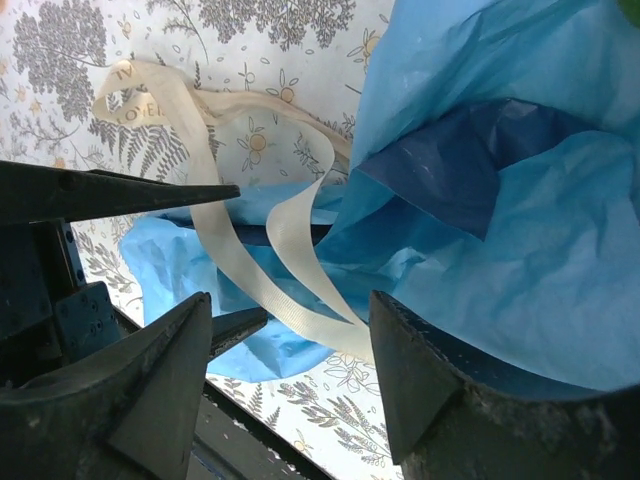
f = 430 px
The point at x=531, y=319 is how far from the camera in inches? about 5.2 inches
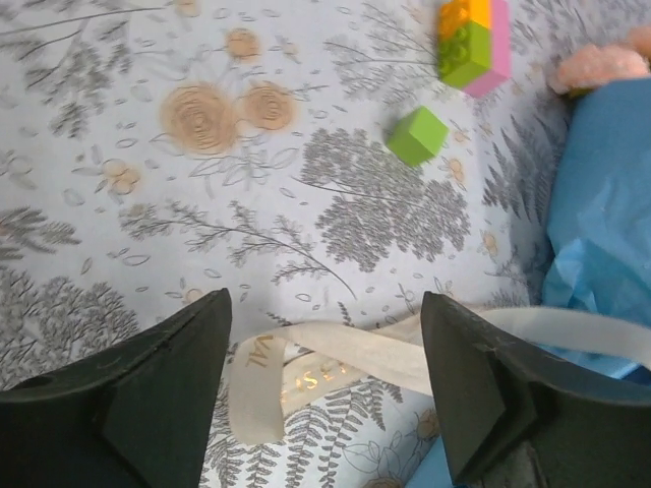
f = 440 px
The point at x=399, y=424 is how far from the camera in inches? about 10.0 inches
